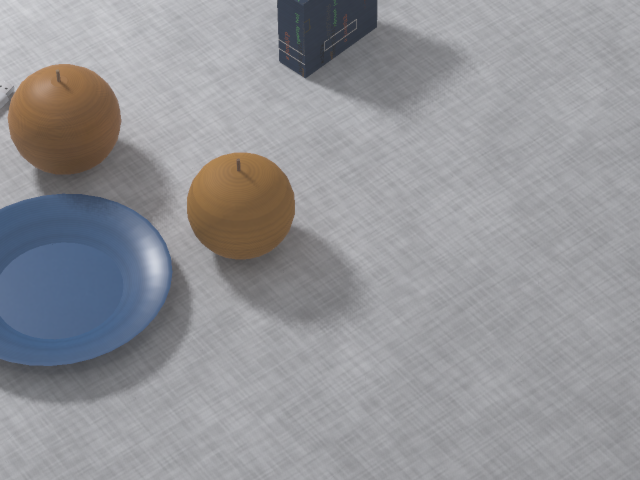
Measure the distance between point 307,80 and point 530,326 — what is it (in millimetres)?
294

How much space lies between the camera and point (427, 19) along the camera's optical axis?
158.2 cm

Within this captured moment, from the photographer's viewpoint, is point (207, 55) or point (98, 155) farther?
point (207, 55)

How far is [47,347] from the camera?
134.2 centimetres

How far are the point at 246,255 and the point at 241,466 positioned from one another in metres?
0.166

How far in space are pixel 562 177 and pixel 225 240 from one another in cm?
26.3

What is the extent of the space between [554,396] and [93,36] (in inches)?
19.48

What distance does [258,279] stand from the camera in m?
1.396

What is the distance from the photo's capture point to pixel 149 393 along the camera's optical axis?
1327mm

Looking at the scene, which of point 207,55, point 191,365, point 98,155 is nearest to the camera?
point 191,365

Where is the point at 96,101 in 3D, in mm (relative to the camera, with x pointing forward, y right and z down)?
(1426, -160, -99)

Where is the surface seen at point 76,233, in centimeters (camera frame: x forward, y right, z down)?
(141.8, -17.3, -0.5)

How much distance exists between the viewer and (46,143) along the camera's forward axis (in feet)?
4.656

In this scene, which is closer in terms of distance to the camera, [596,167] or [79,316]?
[79,316]

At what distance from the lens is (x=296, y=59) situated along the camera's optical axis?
60.21 inches

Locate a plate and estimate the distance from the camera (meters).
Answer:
(76, 278), 1.393 meters

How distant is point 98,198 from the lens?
142.6 centimetres

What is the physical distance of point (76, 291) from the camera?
1385 millimetres
